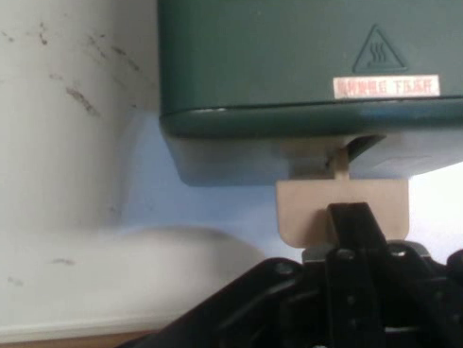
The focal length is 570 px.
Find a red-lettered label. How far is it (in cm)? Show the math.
Location: (395, 86)
Opposite edges: (333, 88), (438, 86)
Span in the image = √((438 − 333)² + (88 − 86)²) = 105 px
Actual span ≈ 3.0 cm
Distance from the camera = focal length × actual span ÷ span in the image = 570 × 3.0 ÷ 105 = 16.3 cm
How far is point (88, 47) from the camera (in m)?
0.322
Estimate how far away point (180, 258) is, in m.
0.304
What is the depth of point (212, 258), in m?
0.306
